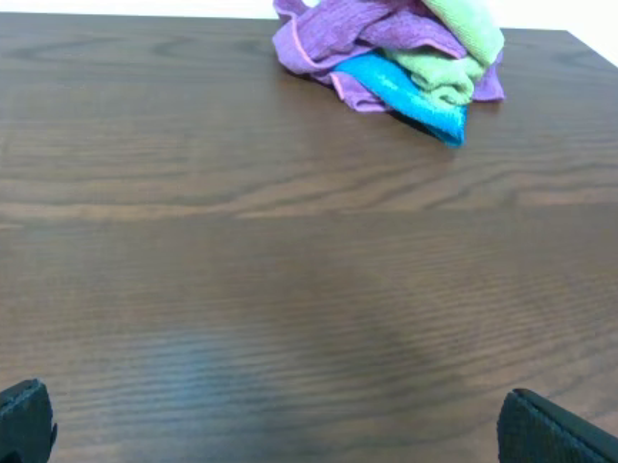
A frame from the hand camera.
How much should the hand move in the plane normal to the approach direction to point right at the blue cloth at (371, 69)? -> In the gripper's own frame, pointing the fingers straight at the blue cloth at (371, 69) calls for a shift of 8.9 centimetres right and 5.1 centimetres up.
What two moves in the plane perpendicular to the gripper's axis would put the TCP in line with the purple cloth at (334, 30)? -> The gripper should go 5.5 centimetres right and 8.3 centimetres up.
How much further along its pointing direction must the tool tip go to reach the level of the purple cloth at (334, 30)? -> Something like 39.3 centimetres.
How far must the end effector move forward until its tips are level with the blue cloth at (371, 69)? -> Around 38.2 centimetres to go.
